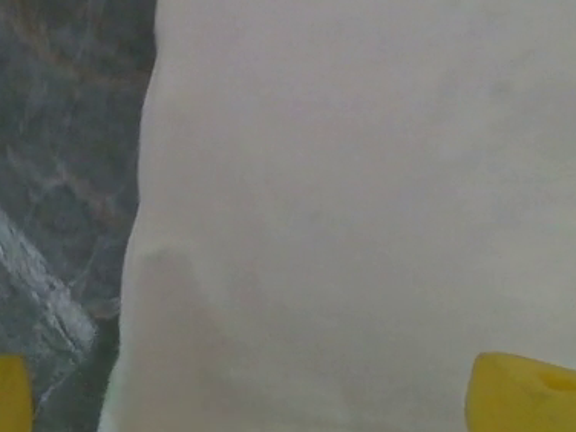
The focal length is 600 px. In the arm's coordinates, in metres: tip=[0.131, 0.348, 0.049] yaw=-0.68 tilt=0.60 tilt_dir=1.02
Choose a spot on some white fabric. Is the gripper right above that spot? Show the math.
White fabric: at (435, 127)
Where the gripper would land: (264, 342)
Error right in the picture ~ 0.039 m
Error up in the picture ~ 0.047 m
Picture right, in the arm's axes = (cos(yaw), sin(yaw)) = (cos(-0.68), sin(-0.68)) = (0.778, -0.629)
Picture up, in the arm's axes = (-sin(yaw), cos(yaw)) = (0.629, 0.778)
Move = error right * picture right + error up * picture up = 0.039 * (0.778, -0.629) + 0.047 * (0.629, 0.778) = (0.060, 0.012) m
New position = tip + move = (0.131, 0.348) + (0.060, 0.012) = (0.191, 0.360) m
Distance to move = sqrt(0.060**2 + 0.012**2) = 0.061 m
Lined up (within 0.02 m)? 0.061 >= 0.02, so no
